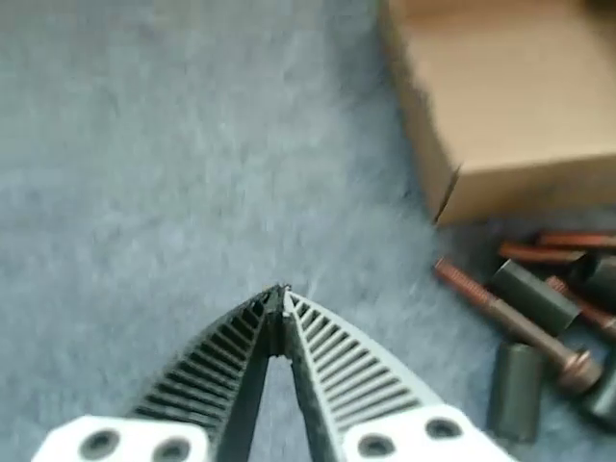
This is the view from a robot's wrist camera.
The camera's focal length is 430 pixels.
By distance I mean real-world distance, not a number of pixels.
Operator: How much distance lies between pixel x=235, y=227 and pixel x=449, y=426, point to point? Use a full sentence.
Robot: Measured in 3D, the distance from pixel x=235, y=227 to pixel x=449, y=426 is 0.162m.
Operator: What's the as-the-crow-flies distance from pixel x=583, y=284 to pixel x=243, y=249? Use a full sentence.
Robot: Measured in 3D, the distance from pixel x=583, y=284 to pixel x=243, y=249 is 0.152m.
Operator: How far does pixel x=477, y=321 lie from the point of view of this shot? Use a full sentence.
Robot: The camera depth at pixel x=477, y=321 is 0.193m.
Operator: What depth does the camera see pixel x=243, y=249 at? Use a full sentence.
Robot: From where the picture was taken, pixel x=243, y=249 is about 0.217m away.
